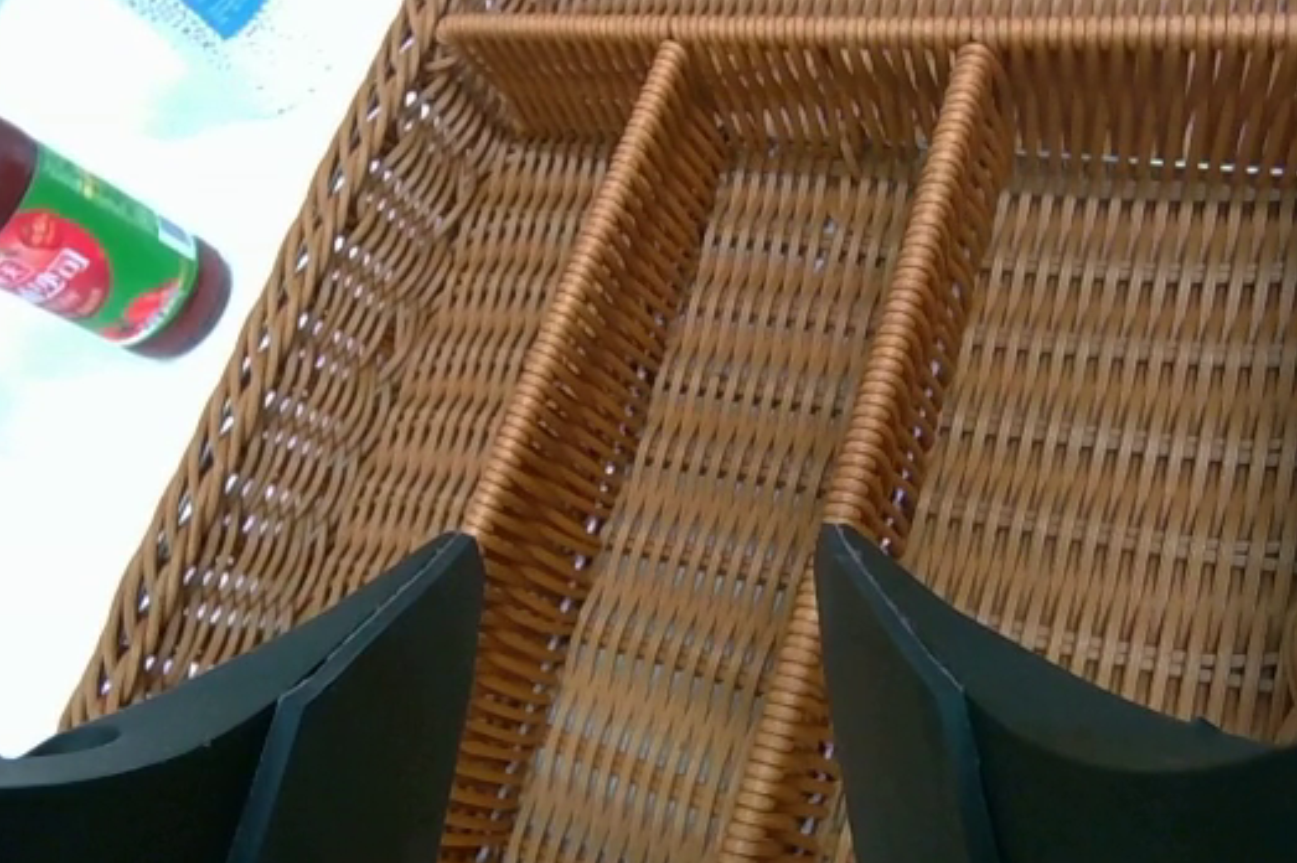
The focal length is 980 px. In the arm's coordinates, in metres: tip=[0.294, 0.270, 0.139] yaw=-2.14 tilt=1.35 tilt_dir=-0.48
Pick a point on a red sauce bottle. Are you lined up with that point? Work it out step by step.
Red sauce bottle: at (58, 231)
Going straight down, the gripper lands at: (827, 683)
Offset right in the image: about -0.241 m
Offset up in the image: about 0.161 m
Image right, in the arm's axes = (cos(yaw), sin(yaw)) = (cos(-2.14), sin(-2.14)) = (-0.539, -0.842)
Image up, in the arm's axes = (-sin(yaw), cos(yaw)) = (0.842, -0.539)
Move = offset right * image right + offset up * image up = -0.241 * (-0.539, -0.842) + 0.161 * (0.842, -0.539) = (0.265, 0.116) m
Goal = tip + move = (0.294, 0.270) + (0.265, 0.116) = (0.559, 0.386) m
Length of the move = sqrt(0.265^2 + 0.116^2) = 0.289 m
Lined up (within 0.02 m)? 0.289 >= 0.02, so no
